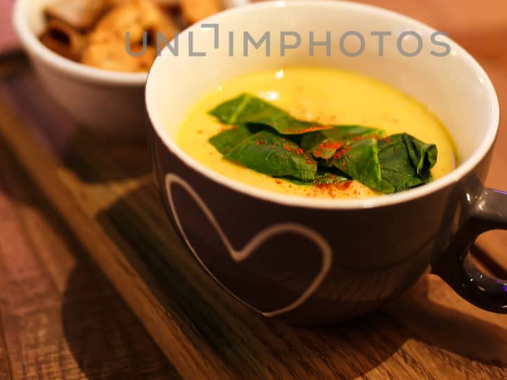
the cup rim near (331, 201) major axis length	105 mm
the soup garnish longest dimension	75 mm
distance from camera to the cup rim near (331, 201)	399 mm
